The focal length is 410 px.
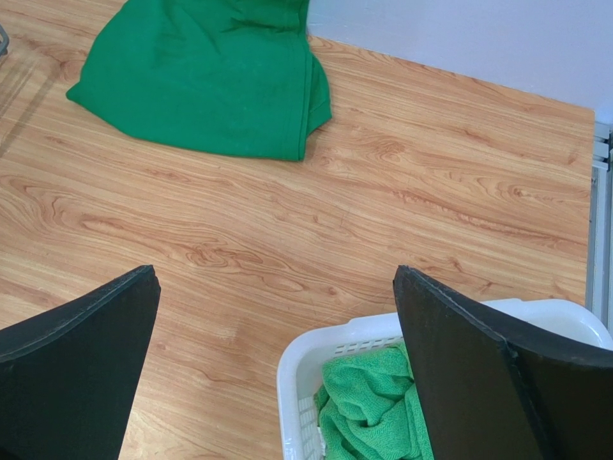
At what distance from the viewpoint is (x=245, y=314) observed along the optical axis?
423 millimetres

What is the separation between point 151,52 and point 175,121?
0.091m

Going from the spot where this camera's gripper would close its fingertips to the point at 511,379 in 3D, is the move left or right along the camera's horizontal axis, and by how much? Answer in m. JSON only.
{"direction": "right", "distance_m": 0.048}

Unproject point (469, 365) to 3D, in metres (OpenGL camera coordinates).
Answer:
(0.036, -0.030, -0.094)

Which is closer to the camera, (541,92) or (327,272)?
(327,272)

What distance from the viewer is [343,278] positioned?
44.5 cm

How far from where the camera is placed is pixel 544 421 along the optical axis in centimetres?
6.9

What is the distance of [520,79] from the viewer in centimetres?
54.3

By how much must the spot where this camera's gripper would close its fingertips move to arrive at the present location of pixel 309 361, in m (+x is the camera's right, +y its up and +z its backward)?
(0.013, -0.086, -0.173)

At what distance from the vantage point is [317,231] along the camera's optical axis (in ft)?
1.514

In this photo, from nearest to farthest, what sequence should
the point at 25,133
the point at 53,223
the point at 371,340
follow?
1. the point at 371,340
2. the point at 53,223
3. the point at 25,133

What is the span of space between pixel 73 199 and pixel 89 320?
1.382ft

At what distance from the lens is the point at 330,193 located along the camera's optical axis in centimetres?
48.0

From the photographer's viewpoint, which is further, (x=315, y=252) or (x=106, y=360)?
(x=315, y=252)

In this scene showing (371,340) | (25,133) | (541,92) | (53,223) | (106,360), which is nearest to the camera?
(106,360)

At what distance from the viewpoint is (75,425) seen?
8.6 cm

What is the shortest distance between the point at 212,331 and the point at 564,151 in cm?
47.4

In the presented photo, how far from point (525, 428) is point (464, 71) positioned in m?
0.564

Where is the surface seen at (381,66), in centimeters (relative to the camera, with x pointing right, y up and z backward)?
(9.9, 21.8, -55.3)

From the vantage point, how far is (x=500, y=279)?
460mm

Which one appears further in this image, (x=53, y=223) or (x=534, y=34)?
(x=534, y=34)

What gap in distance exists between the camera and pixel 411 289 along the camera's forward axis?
134 millimetres

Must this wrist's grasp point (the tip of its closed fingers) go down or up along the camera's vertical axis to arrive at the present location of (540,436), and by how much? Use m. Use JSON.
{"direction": "down", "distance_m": 0.017}

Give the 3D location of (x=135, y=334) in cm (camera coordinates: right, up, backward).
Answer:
(-5.3, -3.2, -12.3)

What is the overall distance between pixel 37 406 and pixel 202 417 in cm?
34.7

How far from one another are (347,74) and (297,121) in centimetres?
12.0

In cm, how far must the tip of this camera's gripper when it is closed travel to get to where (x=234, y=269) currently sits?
29.8
